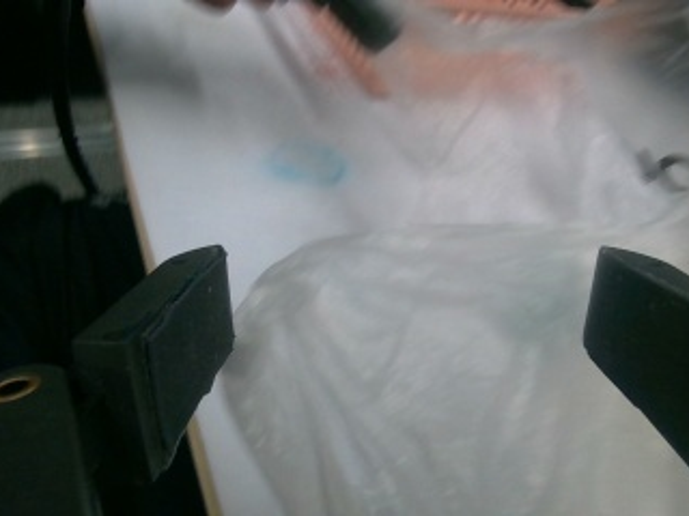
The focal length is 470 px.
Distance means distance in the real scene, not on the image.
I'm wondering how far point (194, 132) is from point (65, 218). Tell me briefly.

roughly 127 millimetres

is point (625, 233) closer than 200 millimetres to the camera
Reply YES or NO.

NO.

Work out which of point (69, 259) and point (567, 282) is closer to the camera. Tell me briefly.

Going with point (567, 282).

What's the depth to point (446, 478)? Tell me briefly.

Roughly 193 millimetres from the viewpoint.

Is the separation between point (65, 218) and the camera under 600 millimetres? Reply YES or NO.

YES.

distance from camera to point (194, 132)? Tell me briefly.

It's 313 millimetres away.

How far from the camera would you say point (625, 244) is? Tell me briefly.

That's 325 millimetres.

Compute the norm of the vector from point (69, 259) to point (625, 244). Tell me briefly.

Around 393 millimetres.

